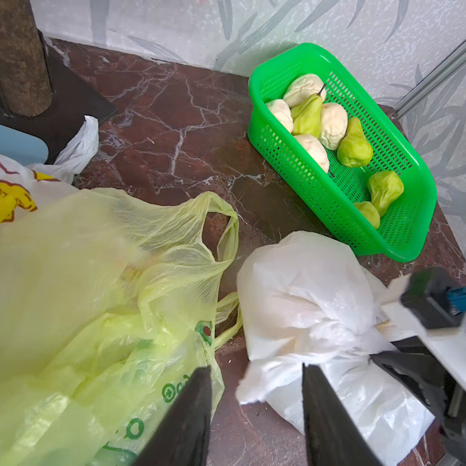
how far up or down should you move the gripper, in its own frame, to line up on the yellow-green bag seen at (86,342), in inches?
down 3.5

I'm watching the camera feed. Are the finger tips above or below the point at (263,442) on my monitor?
above

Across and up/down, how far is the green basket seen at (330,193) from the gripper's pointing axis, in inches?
right 4.2, then down 1.6

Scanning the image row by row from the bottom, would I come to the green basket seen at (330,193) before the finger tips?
no

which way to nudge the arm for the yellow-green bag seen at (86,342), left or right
left

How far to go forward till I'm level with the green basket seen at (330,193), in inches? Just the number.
12.1

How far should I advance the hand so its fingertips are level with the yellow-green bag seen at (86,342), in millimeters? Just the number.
94

